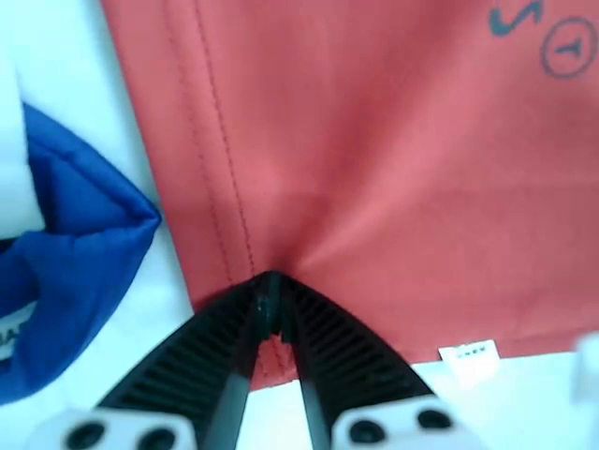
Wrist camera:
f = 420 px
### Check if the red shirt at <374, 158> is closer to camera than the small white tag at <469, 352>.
yes

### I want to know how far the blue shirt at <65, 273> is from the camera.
Looks like 96 millimetres.

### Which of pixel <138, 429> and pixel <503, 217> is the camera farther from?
My answer is pixel <503, 217>.

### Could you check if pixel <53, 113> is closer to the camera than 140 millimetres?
yes

